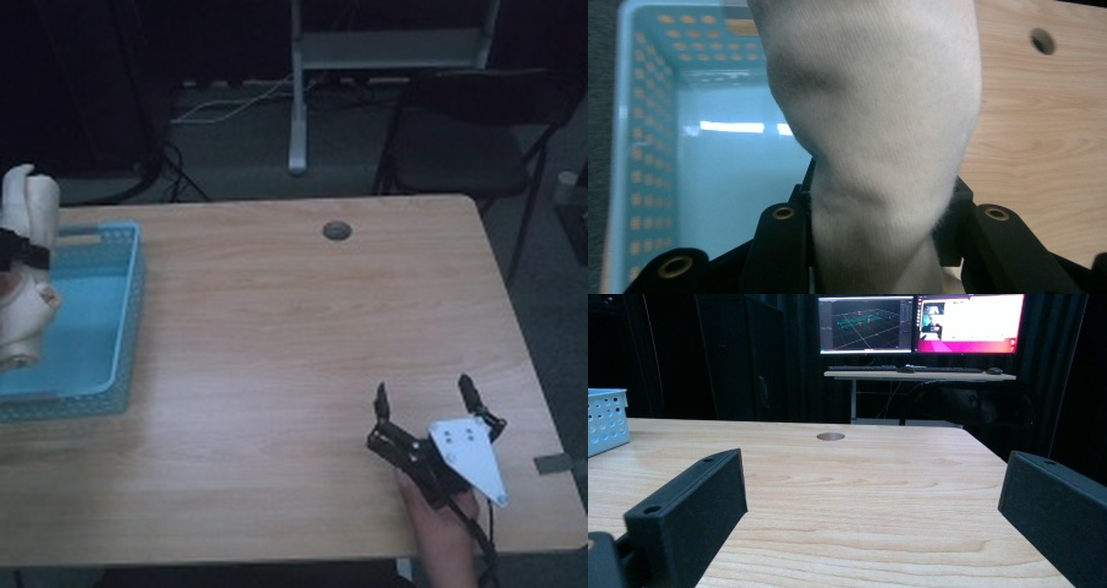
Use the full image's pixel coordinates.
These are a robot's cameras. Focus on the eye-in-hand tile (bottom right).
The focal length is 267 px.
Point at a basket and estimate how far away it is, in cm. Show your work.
Location: (606, 419)
Edges: (608, 388), (608, 449)
Size in the image = 449 - 388 = 61 px
Real size: about 8.8 cm
Distance from the camera = focal length * real size / size in the image = 267 * 8.8 / 61 = 38.5 cm
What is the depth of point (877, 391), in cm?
201.4
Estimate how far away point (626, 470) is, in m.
0.324
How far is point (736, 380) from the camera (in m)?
1.530
